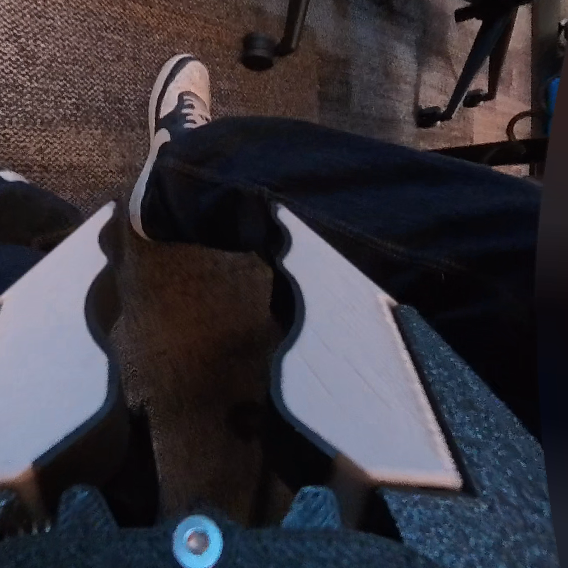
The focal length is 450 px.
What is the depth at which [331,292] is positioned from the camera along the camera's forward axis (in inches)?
3.94

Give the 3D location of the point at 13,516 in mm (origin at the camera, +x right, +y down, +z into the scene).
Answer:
(-36, 30, 56)

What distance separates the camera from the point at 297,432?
0.239 ft

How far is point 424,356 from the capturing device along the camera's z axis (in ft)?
0.290

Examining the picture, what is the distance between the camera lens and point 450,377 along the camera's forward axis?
0.279 feet

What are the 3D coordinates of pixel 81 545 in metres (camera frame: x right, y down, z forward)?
(-0.023, 0.030, 0.050)

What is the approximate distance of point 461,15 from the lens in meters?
1.400

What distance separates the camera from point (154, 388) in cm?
72.0

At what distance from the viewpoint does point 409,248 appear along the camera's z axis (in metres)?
0.313

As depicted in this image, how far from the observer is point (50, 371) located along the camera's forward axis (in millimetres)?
73

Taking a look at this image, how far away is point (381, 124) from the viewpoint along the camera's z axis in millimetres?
1236
